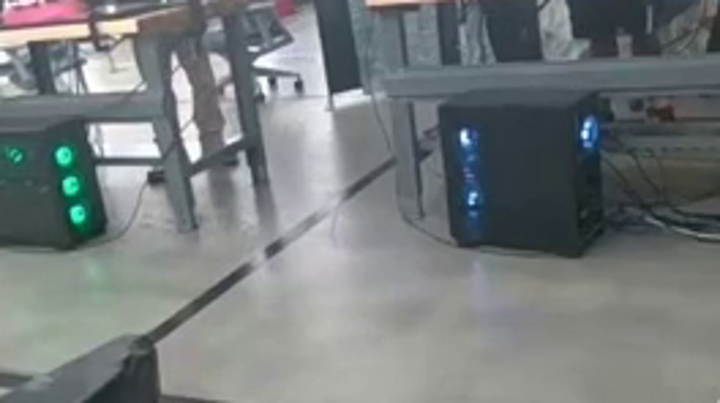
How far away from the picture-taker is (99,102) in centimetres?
315.6

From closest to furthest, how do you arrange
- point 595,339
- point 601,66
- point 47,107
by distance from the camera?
point 595,339 < point 601,66 < point 47,107

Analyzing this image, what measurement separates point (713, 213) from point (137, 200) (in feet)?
7.206

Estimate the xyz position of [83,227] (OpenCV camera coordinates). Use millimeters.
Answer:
(-976, 95, 3193)

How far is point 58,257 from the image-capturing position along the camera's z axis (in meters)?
3.108

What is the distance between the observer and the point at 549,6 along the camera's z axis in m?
2.996

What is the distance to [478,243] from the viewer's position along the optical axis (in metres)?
2.889

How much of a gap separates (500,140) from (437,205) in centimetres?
61.1

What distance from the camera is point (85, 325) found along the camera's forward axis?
251.8 cm

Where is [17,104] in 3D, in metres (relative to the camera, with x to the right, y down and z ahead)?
(-1.253, -0.352, 3.339)

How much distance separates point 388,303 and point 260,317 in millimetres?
364

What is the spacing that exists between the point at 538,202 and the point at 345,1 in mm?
1950

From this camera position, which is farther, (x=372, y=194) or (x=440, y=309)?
(x=372, y=194)

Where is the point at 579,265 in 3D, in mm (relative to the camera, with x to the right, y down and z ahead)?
(656, 192, 2622)

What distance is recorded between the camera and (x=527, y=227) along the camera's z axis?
2776 millimetres

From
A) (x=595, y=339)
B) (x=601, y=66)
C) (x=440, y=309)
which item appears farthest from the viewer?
(x=601, y=66)

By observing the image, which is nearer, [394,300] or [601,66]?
[394,300]

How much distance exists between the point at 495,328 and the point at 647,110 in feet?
4.429

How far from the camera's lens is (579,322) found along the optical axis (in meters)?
2.283

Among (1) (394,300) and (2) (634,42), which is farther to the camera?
(2) (634,42)

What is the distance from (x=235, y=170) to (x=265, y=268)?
1.112 meters

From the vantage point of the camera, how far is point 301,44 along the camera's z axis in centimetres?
526.7

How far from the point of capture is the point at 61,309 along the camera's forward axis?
8.689 feet
